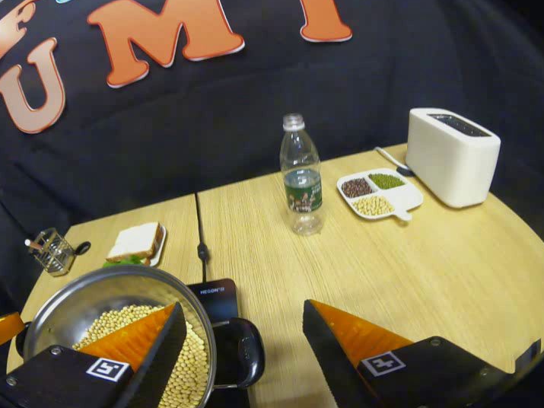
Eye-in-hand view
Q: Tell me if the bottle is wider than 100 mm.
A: no
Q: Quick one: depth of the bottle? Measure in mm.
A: ~343 mm
